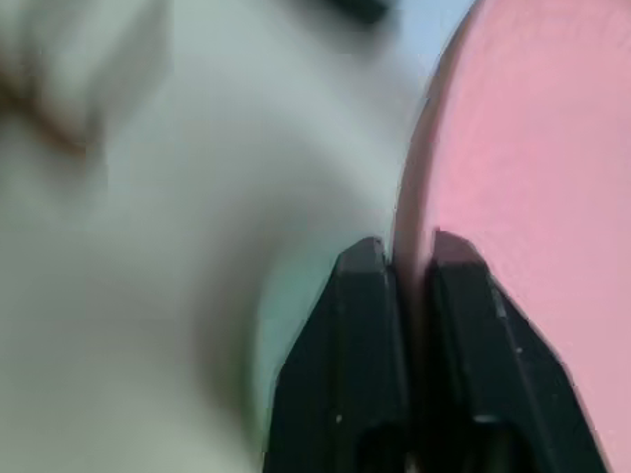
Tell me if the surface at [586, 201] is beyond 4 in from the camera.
yes
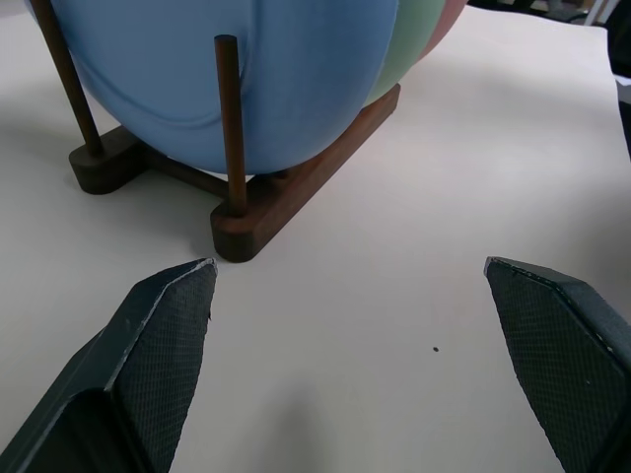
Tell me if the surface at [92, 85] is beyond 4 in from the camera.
yes
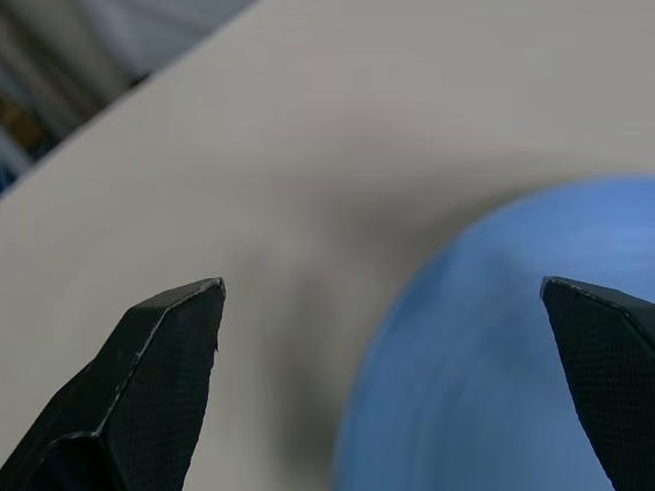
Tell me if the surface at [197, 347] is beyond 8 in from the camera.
no
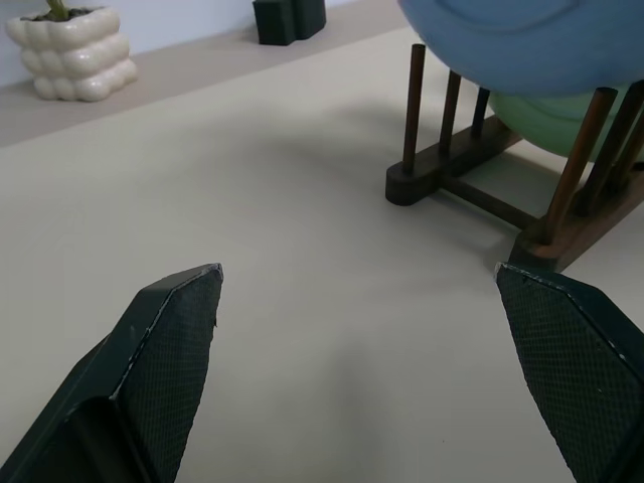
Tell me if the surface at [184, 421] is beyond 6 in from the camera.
no
